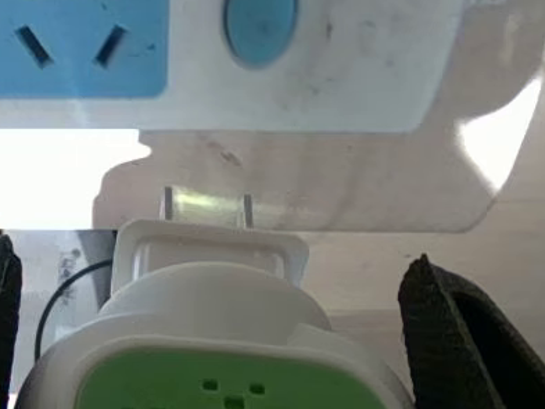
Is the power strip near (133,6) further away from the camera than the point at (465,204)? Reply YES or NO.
NO
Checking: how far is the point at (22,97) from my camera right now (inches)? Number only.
6.7
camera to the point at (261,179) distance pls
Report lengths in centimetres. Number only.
21.4
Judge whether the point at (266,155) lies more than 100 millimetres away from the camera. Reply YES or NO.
YES
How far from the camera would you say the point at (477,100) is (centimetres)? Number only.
20.7
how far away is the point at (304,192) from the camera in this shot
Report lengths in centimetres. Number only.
21.9
